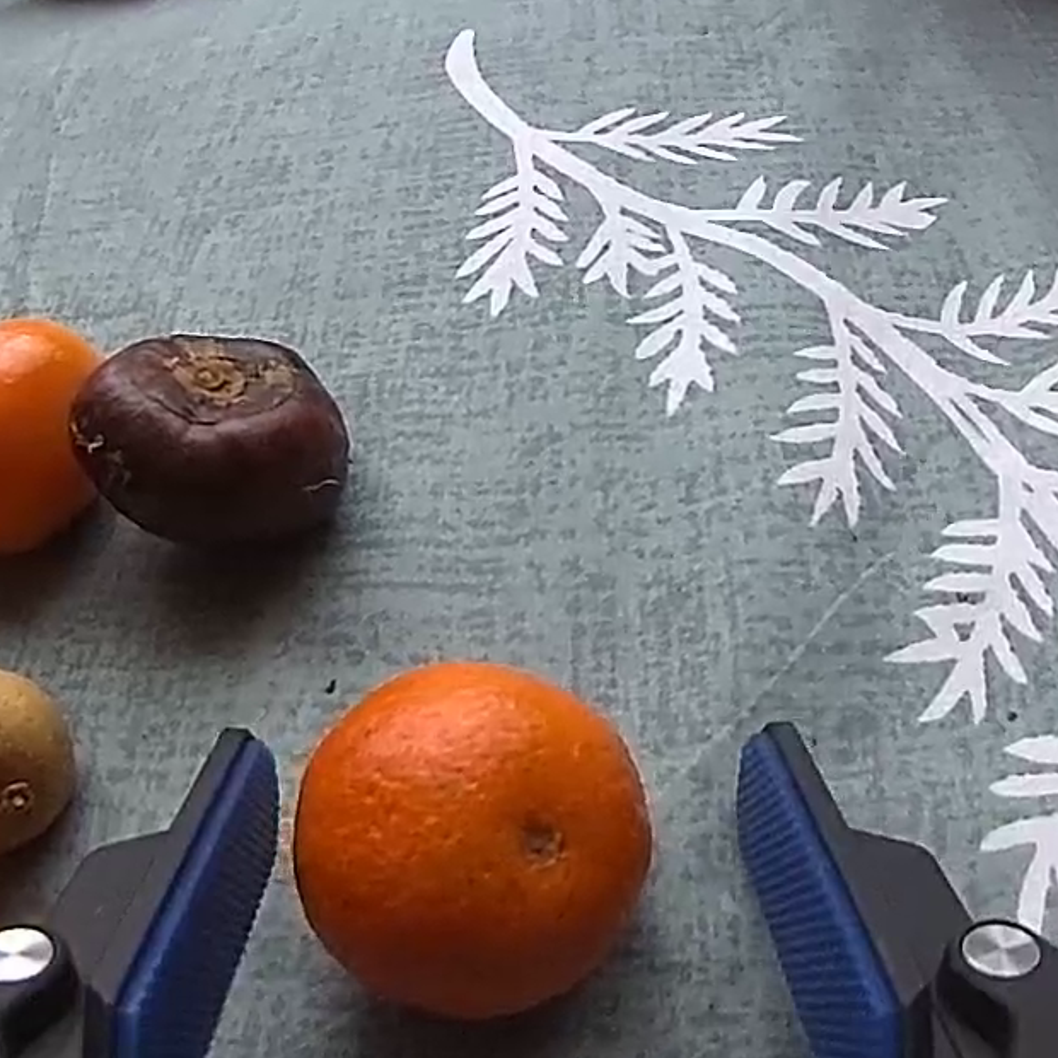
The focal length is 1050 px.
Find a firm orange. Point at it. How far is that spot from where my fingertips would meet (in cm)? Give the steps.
Where the fingertips would meet: pixel (516, 769), depth ≈ 12.9 cm
Firm orange: pixel (468, 833), depth ≈ 9.7 cm
Ahead = object depth − fingertip depth = 9.7 − 12.9 = -3.2 cm
Right of the fingertips ≈ -0.5 cm
Down from the fingertips ≈ -0.2 cm
Total distance = √(ahead² + right² + down²) = √((-3.2)² + (-0.5)² + (-0.2)²) = 3.2 cm
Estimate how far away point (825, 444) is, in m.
0.161
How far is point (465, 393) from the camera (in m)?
0.180
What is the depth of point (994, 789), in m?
0.121
